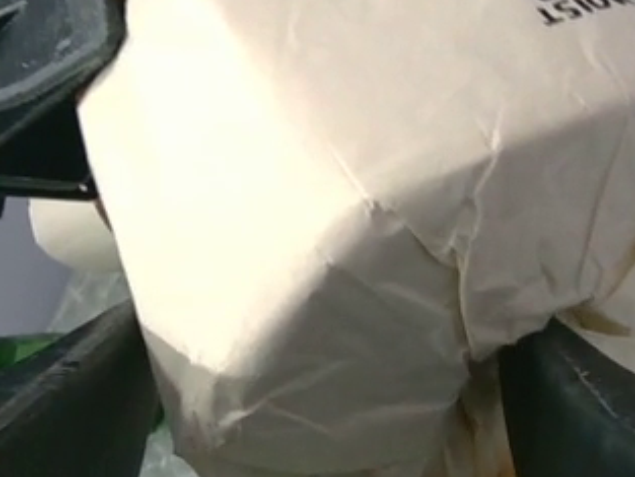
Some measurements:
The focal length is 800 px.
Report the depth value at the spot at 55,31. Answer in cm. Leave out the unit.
17.5
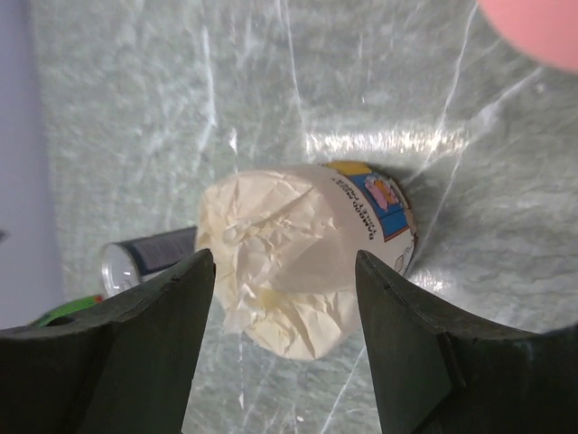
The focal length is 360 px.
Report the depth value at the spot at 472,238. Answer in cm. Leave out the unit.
24.3
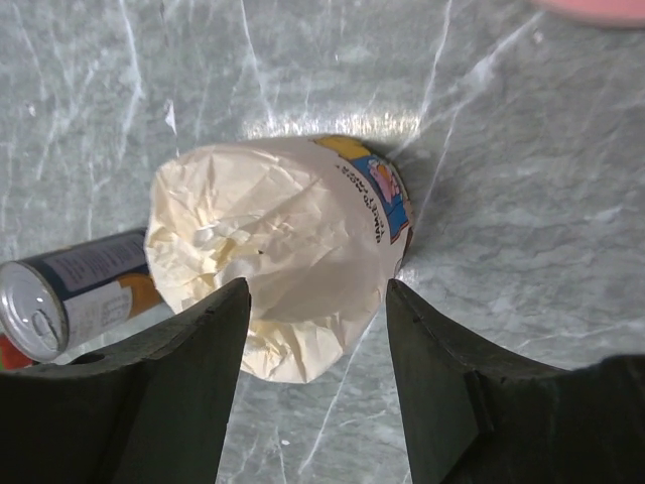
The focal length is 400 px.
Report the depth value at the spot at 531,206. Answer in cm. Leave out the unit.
22.8
